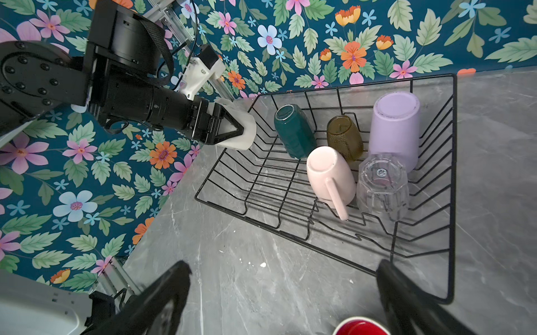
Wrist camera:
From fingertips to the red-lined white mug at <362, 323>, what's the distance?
226 mm
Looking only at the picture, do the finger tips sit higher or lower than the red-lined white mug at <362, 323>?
higher
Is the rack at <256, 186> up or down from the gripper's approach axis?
down
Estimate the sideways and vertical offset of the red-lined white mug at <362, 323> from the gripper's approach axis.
right 103 mm / down 191 mm
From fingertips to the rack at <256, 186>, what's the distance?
440 mm
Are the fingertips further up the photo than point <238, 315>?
yes
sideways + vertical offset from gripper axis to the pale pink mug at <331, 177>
right 84 mm / down 71 mm
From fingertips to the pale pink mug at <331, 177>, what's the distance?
228 mm
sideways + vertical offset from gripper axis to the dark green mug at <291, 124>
right 28 mm / down 30 mm
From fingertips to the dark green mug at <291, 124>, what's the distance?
341 mm
